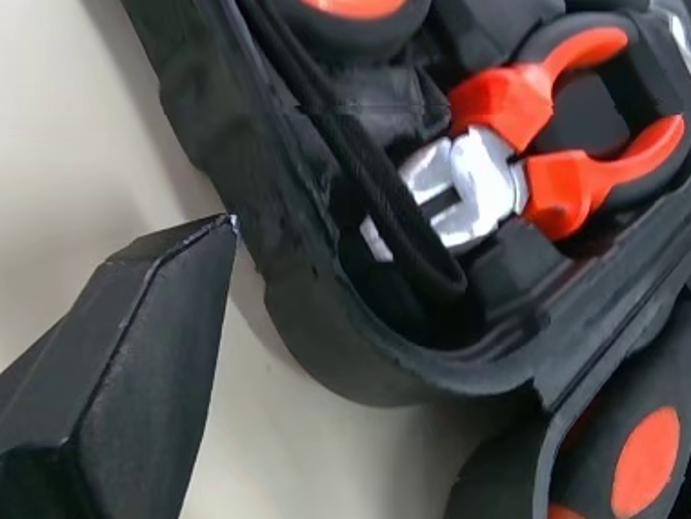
1. How far does the spot at pixel (493, 183) sit from the spot at pixel (408, 467), in m? Answer in JSON.
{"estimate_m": 0.061}
2. If you measured straight from the spot at pixel (388, 108) to the spot at pixel (290, 326) with a ruler, what would you get, in m? Answer in JSON.
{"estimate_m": 0.050}
3. How far off is the spot at pixel (273, 24) from whoever took this picture, in m? Answer in JSON.
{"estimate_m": 0.121}
